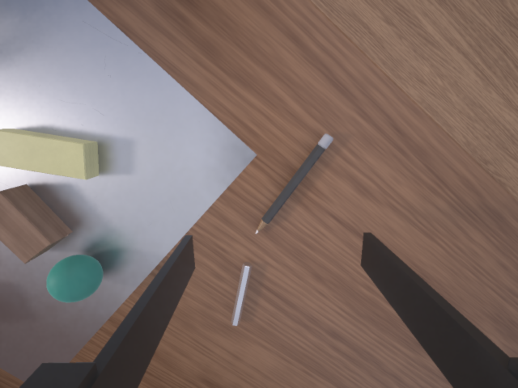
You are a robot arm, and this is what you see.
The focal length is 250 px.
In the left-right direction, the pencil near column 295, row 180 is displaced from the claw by 2cm to the right.
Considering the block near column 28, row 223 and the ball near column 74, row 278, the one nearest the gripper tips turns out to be the ball.
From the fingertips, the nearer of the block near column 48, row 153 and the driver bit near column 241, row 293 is the driver bit.
